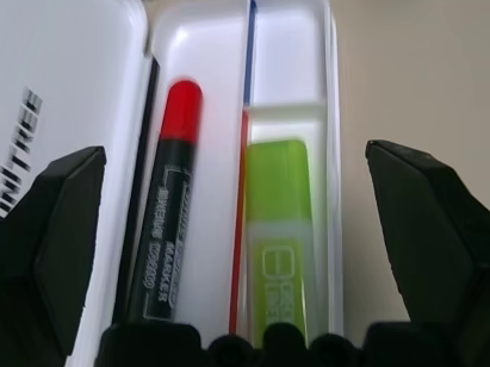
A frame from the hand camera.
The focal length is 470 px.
Q: If a robot correctly reported which side of the marker located at <168, 199> the lime-green highlighter located at <277, 199> is on, what did it report, left or right?
A: Right.
Q: Viewing this photo on a small screen that starts at the top and scrolls down, which of the red cap located at <184, 98> or the marker located at <168, 199> comes into view first?
A: The red cap.
Q: Project the centers of the red cap located at <184, 98> and the lime-green highlighter located at <277, 199> onto the image's horizontal axis. Which end of the resulting interval, right or left, comes from the lime-green highlighter located at <277, 199>?
A: Right.
